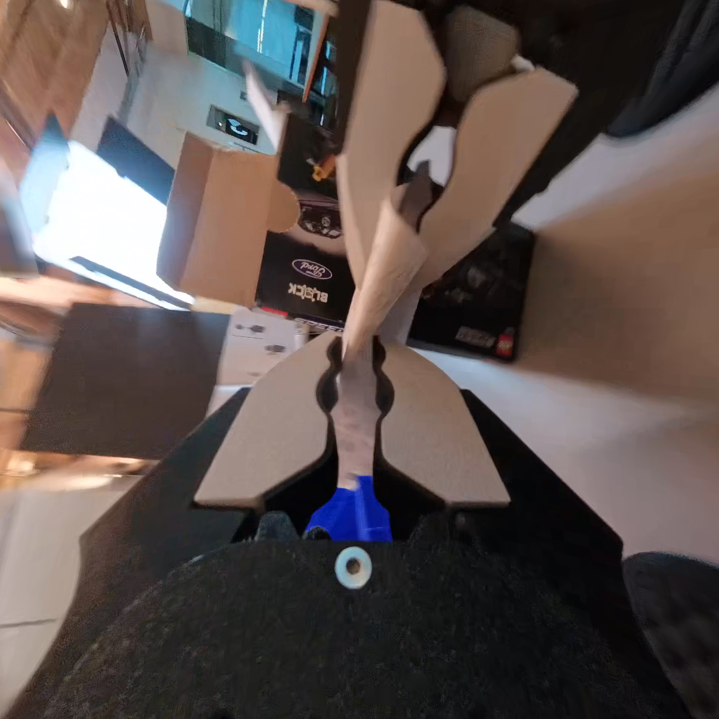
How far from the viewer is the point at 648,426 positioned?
8.26 inches

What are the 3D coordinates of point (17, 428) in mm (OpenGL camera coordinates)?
(-4027, -814, -3555)

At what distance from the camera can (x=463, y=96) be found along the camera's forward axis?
10.8cm

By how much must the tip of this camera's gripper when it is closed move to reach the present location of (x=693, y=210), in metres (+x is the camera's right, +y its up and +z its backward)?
(0.229, 0.092, -0.063)

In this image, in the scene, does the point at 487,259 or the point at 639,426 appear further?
the point at 487,259

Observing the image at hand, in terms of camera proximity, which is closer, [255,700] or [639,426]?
[255,700]

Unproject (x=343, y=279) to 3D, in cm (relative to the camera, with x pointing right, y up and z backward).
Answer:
(-1.2, 6.3, -23.8)

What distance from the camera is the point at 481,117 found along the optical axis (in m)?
0.095

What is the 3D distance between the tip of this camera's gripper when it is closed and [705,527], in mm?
236

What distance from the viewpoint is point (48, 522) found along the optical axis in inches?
135.48

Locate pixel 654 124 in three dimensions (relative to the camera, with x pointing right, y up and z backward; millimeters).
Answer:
(226, 180, -231)

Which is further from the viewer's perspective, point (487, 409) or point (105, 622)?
point (487, 409)

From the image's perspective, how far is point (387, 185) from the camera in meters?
0.112

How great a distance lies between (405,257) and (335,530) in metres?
0.485

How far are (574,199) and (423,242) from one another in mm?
267

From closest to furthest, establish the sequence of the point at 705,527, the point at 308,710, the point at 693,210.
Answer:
the point at 308,710 < the point at 705,527 < the point at 693,210

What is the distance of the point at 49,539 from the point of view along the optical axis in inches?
134.88

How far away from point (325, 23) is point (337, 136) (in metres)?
3.378

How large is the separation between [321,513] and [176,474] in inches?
16.68

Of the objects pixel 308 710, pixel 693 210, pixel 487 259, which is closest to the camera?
pixel 308 710

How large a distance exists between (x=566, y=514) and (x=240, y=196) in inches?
12.24

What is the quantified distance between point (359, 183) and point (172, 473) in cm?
11.1

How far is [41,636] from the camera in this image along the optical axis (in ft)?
10.902

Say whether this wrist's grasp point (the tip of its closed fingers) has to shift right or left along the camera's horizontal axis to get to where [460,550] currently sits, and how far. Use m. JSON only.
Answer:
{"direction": "right", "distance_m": 0.018}

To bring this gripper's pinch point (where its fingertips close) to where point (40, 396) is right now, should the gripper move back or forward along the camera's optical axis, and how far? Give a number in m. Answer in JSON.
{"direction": "forward", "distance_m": 0.392}

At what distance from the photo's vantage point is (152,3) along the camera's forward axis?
420.2 centimetres

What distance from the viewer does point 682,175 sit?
215 mm
